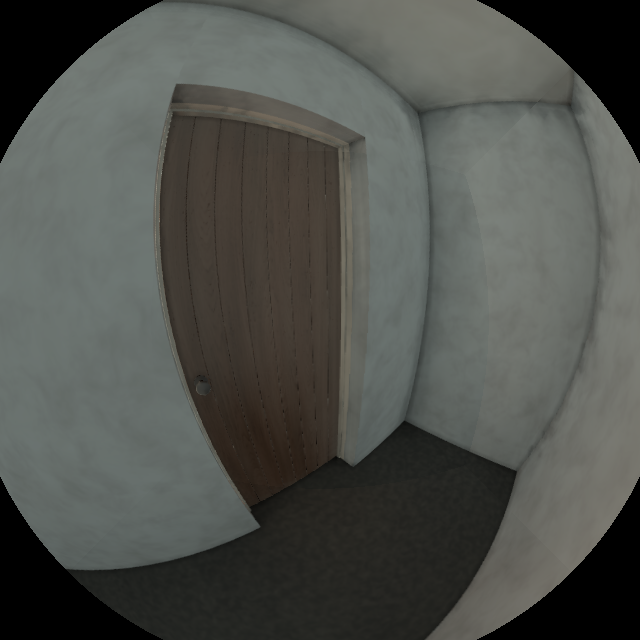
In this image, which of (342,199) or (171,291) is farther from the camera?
(342,199)

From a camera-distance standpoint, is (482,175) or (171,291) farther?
(482,175)

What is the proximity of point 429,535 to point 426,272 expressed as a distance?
1.72 metres

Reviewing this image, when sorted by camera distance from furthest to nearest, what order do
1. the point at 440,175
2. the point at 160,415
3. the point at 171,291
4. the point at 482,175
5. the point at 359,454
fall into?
1. the point at 359,454
2. the point at 440,175
3. the point at 482,175
4. the point at 171,291
5. the point at 160,415

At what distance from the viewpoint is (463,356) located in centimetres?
124.3

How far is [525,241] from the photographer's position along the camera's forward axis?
0.77 meters

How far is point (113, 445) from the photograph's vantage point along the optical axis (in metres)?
0.34

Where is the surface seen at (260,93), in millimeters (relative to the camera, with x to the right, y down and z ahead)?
(-188, -717, 387)

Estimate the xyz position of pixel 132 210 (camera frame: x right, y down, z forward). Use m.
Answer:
(-0.430, -0.251, 0.313)

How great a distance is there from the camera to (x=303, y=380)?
1011 mm

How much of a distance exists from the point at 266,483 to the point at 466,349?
155.0cm

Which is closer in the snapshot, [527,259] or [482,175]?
[527,259]

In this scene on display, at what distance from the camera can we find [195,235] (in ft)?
1.85

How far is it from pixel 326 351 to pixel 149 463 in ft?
3.02

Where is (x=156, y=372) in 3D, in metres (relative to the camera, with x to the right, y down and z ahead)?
(-0.425, 0.136, 0.434)

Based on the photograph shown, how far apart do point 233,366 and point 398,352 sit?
95.7 centimetres

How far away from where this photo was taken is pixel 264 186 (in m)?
0.67

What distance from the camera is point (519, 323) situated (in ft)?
2.95

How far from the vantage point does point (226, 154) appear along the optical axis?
537 millimetres

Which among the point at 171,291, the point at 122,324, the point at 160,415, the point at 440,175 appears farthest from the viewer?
the point at 440,175

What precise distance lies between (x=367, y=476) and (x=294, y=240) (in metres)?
1.54

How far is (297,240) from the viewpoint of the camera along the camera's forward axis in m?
0.82

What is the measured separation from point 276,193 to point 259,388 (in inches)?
31.09
